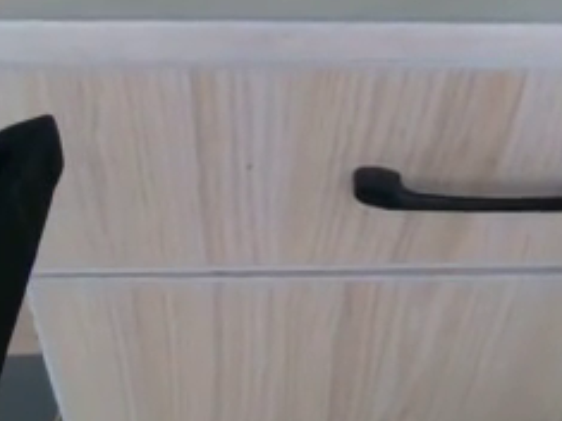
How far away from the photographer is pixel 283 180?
14.31 inches

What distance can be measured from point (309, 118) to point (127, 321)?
17.1 cm

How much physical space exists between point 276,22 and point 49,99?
0.100 metres

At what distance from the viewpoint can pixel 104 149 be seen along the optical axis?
347mm

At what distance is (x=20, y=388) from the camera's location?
124.2 centimetres

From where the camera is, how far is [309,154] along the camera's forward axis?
0.353 metres

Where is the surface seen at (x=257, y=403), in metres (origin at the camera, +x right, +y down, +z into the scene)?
(-0.014, 0.121, 0.503)

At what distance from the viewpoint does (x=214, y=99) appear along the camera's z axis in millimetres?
329

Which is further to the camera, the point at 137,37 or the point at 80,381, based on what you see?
the point at 80,381

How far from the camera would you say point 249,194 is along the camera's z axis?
0.369m

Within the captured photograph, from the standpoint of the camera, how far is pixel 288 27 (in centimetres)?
30.2

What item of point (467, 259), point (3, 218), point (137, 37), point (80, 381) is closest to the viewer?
point (3, 218)

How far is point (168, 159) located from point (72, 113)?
4.6cm

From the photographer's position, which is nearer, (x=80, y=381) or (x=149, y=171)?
(x=149, y=171)

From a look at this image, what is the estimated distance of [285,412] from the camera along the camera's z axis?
51.1cm

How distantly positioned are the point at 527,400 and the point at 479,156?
0.226 metres

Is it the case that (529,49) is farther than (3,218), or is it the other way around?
(529,49)

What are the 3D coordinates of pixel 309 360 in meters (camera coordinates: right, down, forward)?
(0.018, 0.088, 0.469)

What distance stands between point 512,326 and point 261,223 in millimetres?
168

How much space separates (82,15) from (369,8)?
0.111m

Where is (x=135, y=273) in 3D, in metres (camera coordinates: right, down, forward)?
(-0.074, 0.033, 0.409)

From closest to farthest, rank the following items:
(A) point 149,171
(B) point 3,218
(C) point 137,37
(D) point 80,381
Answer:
(B) point 3,218 → (C) point 137,37 → (A) point 149,171 → (D) point 80,381

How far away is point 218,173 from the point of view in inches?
14.16
